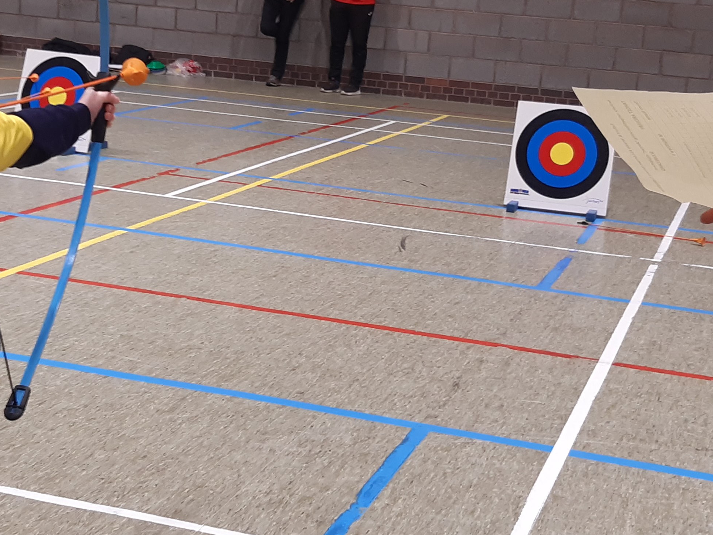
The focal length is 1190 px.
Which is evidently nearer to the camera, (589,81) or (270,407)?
(270,407)

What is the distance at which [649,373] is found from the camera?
3288 mm

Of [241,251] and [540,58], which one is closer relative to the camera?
[241,251]

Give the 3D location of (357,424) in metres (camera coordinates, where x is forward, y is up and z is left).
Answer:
(2.77, -0.36, 0.00)

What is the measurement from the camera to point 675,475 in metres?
2.62

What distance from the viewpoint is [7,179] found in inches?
209

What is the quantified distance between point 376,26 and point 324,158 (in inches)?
141

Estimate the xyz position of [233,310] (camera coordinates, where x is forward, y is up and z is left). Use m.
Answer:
(3.57, -0.13, 0.37)

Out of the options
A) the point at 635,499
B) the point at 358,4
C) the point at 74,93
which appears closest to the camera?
the point at 74,93

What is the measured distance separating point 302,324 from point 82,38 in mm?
7476

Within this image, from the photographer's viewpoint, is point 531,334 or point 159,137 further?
point 159,137

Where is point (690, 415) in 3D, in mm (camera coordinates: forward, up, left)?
(3000, -361, -822)

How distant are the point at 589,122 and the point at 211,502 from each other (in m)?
3.50

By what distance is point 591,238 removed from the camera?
16.5ft

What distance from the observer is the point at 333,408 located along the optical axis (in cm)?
286

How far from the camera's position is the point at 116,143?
653 centimetres

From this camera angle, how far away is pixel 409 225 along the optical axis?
4.98 m

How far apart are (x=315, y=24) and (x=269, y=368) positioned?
7.19 m

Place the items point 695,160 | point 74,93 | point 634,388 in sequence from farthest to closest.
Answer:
point 634,388 → point 74,93 → point 695,160

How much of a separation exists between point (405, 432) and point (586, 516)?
0.51 metres

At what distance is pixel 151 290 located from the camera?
3719mm

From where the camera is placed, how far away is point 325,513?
232 centimetres

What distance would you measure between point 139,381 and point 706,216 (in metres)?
1.93
